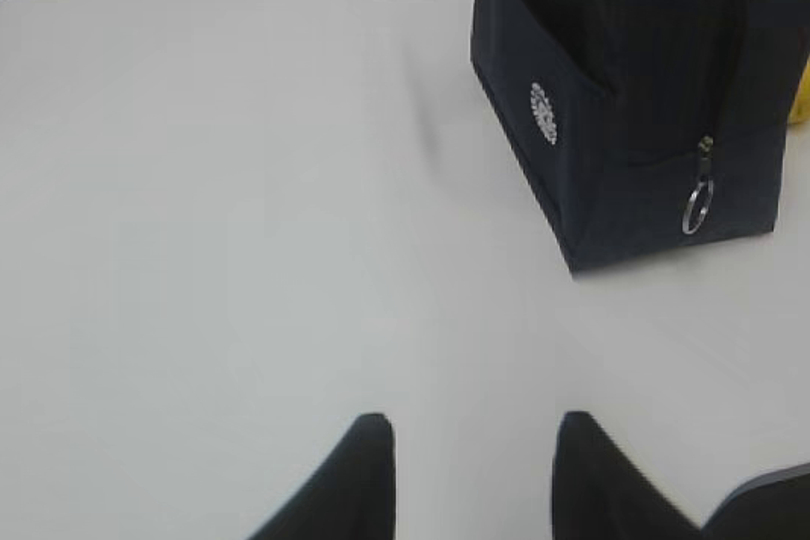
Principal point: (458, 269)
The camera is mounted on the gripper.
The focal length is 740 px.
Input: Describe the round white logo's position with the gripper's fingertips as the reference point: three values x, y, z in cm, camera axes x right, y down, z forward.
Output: (4.4, -12.0, 28.5)
